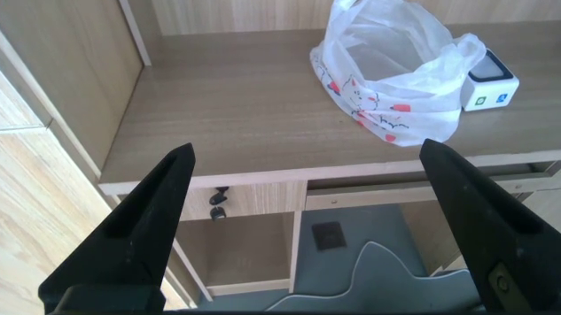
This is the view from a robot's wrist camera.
nearer item, the surface at (507, 258) vs the surface at (340, 48) ... the surface at (507, 258)
farther from viewpoint the surface at (456, 80) vs the surface at (389, 251) ... the surface at (389, 251)
measured depth of the surface at (401, 109) ... 0.442 meters
the surface at (144, 30) depth from viewpoint ... 0.607 meters
the surface at (50, 255) distance from lens ... 0.553 meters
distance the surface at (340, 48) to the surface at (50, 255) ... 0.671 meters
